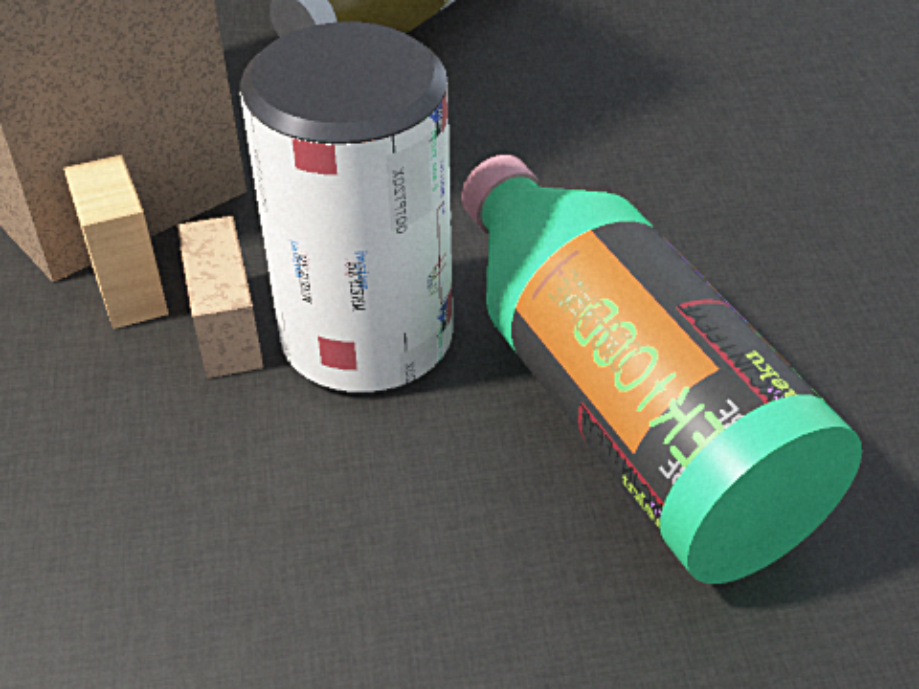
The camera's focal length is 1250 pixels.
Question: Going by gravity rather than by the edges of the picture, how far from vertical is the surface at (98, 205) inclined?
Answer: 90°

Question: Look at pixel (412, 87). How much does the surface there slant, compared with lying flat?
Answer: 1°

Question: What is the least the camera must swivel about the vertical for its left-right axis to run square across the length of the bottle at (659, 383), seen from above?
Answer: 27°

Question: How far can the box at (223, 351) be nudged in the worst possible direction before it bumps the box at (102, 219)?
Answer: 1.0 centimetres

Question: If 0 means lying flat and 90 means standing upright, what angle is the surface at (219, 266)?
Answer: 0°

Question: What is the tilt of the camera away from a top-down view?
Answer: 45°

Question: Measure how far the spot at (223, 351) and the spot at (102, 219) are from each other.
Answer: 6.3 centimetres

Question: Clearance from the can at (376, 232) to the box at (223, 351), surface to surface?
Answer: 0.8 centimetres

